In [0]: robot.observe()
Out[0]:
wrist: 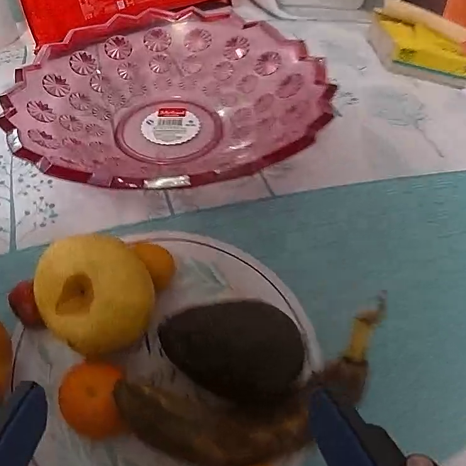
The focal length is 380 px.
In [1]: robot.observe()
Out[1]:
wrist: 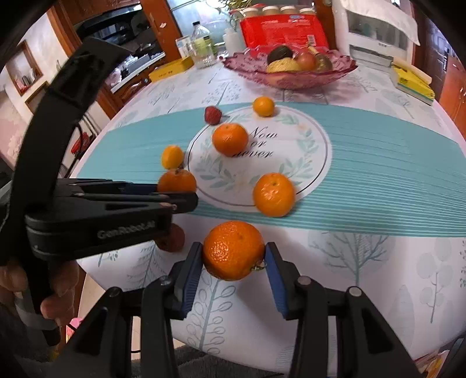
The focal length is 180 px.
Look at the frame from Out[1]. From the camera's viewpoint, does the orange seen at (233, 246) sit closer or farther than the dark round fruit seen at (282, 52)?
closer
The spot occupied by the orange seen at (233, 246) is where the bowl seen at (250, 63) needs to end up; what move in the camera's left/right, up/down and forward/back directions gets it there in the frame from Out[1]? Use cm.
left by 3.9 cm, down by 35.1 cm, back by 22.3 cm
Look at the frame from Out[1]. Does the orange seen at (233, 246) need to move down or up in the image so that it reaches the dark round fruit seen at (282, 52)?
up
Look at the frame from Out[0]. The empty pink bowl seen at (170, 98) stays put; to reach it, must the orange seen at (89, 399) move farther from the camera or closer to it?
farther
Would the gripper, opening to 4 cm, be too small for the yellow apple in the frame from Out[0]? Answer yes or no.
yes
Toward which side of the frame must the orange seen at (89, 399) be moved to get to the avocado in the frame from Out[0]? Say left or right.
right
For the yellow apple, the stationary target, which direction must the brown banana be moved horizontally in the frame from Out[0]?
left
